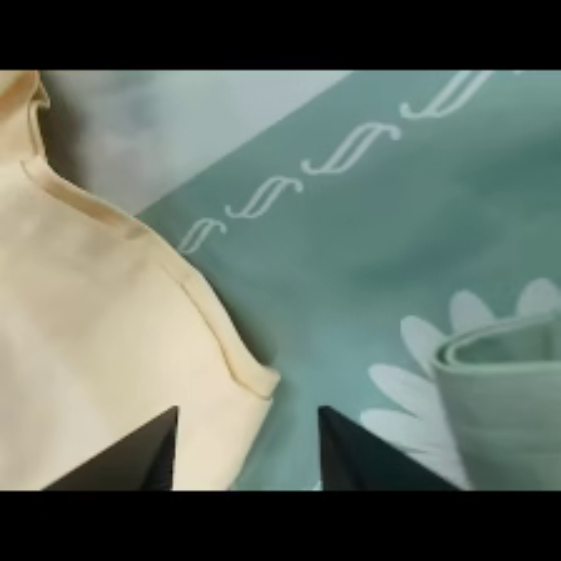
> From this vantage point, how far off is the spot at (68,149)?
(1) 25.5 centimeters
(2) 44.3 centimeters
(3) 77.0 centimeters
(1) 25.5 centimeters
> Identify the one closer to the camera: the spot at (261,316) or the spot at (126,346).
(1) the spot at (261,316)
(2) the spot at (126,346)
(1) the spot at (261,316)
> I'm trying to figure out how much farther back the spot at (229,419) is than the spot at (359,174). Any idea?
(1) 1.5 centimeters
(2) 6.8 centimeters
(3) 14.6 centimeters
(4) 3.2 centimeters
(2) 6.8 centimeters
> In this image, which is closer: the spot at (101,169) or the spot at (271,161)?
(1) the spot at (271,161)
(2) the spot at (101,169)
(1) the spot at (271,161)
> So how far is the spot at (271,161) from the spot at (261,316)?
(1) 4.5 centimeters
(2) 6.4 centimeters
(2) 6.4 centimeters
